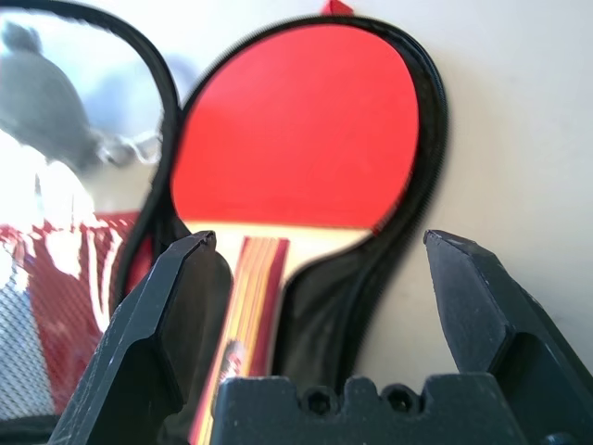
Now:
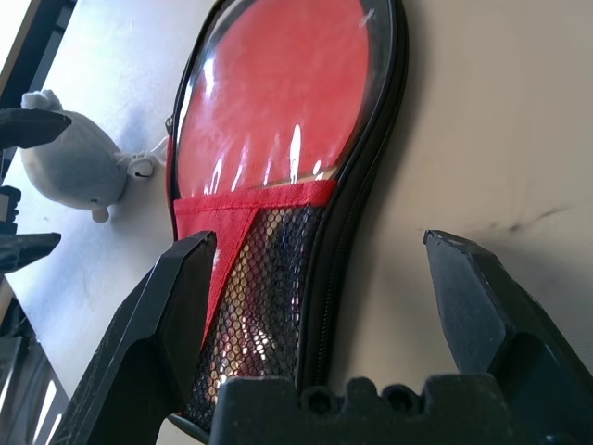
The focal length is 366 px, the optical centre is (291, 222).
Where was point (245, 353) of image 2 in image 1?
hidden
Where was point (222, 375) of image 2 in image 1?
hidden
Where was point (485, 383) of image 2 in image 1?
on the gripper
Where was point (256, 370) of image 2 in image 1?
hidden
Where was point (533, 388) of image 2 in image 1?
on the gripper
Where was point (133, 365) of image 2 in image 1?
on the gripper
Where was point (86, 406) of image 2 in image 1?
on the gripper
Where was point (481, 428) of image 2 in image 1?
on the gripper
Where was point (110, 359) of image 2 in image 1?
on the gripper
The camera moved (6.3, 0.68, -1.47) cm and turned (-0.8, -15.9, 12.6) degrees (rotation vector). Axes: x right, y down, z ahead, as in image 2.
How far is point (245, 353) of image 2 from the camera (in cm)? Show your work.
In image 1: hidden, so can't triangulate
Depth ≈ 16.9 cm
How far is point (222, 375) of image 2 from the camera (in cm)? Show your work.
In image 1: hidden, so can't triangulate
Depth ≈ 17.2 cm
